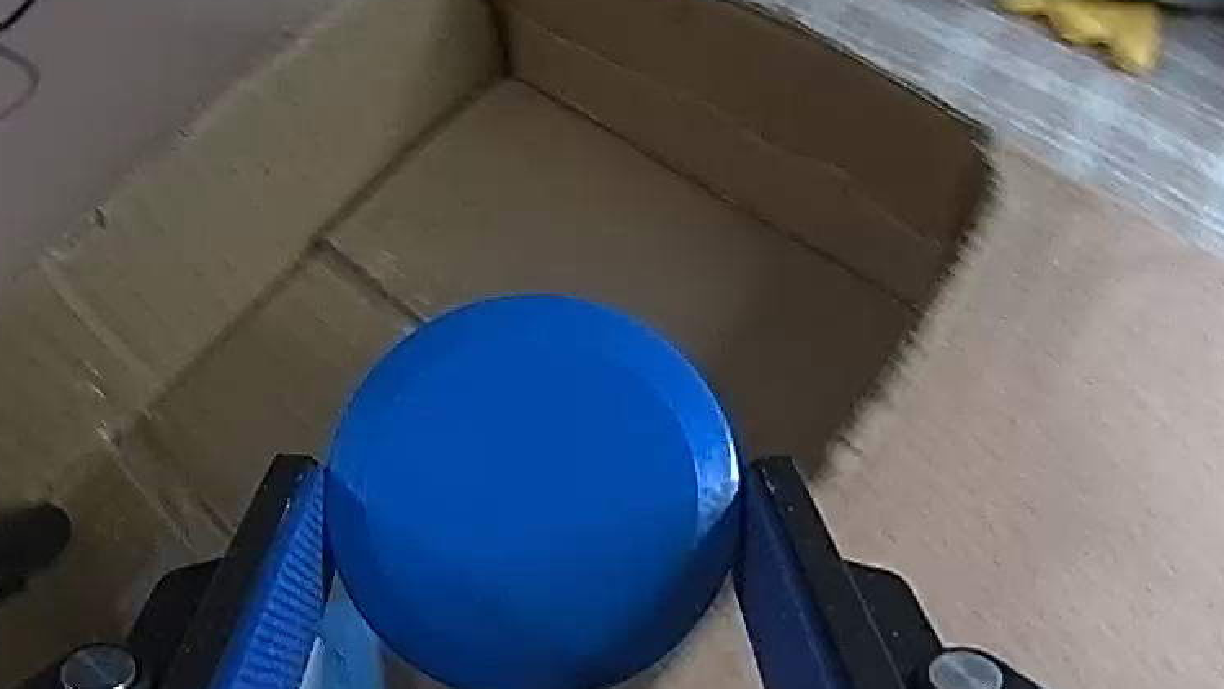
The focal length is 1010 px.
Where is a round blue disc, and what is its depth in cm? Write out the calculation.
Position in the image: (527, 475)
Opposite edges: (327, 498), (735, 498)
Size in the image = 735 - 327 = 408 px
True size ≈ 4.7 cm
Distance = focal length · true size / size in the image = 1010 · 4.7 / 408 = 11.6 cm
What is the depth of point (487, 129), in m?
0.302
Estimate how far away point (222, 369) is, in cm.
27.2
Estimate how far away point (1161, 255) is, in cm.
24.1
